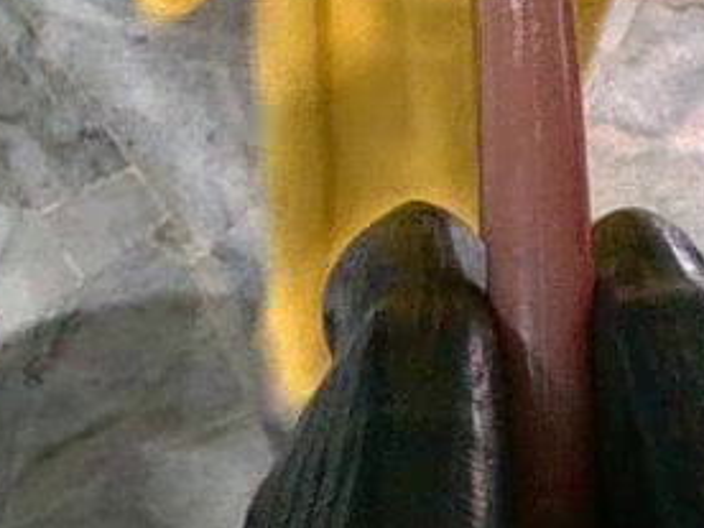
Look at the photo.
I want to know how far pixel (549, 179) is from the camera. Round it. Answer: Approx. 8cm.
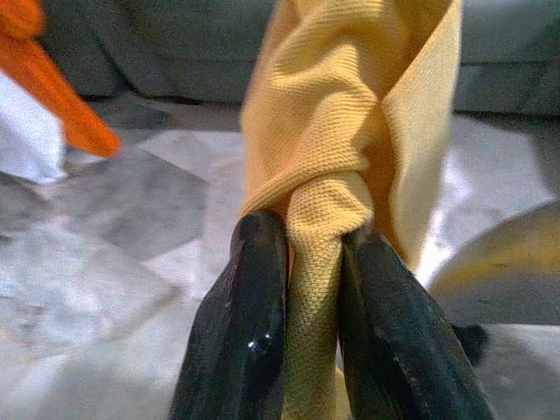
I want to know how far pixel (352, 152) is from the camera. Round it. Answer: Approx. 8cm.
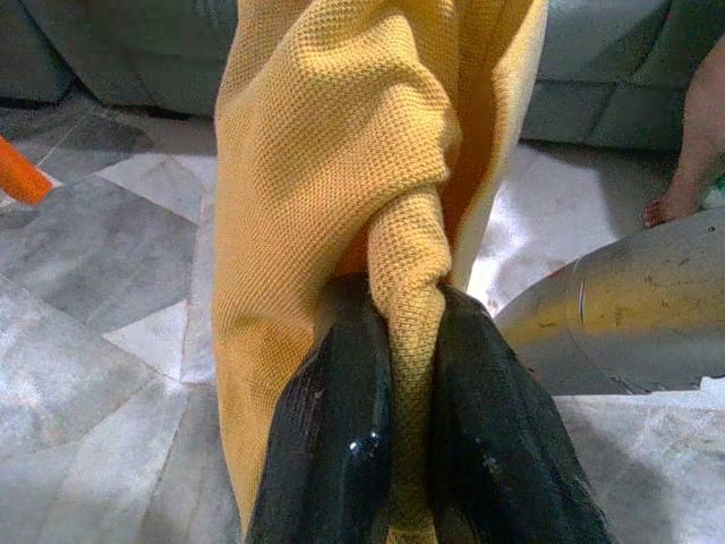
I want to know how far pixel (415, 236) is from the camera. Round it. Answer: Approx. 7cm.
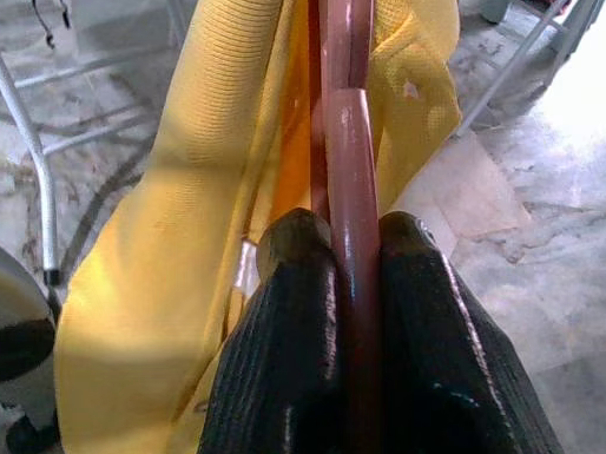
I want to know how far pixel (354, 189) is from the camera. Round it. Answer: Approx. 8cm.
